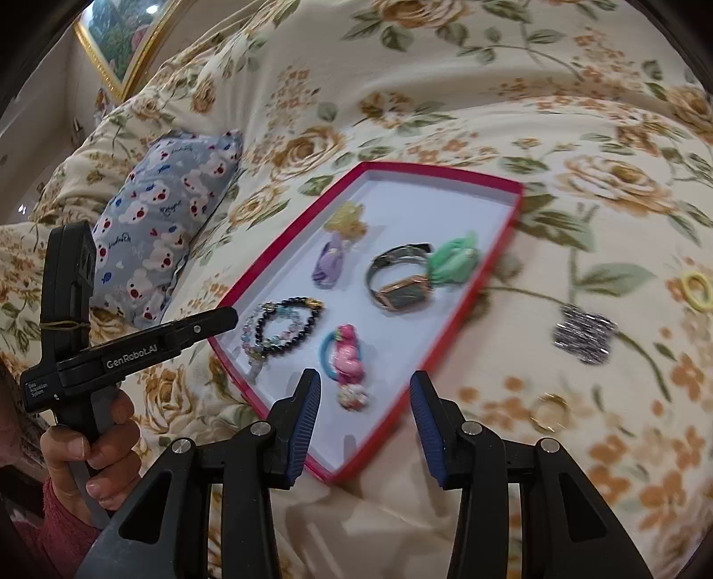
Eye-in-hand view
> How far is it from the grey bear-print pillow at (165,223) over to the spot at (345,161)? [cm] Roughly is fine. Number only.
42
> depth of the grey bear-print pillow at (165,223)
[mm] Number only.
477
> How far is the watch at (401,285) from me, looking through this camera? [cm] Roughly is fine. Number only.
20
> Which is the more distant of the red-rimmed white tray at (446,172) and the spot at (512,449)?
red-rimmed white tray at (446,172)
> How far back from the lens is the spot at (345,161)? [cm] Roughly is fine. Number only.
44
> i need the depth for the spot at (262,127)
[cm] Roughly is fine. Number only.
52
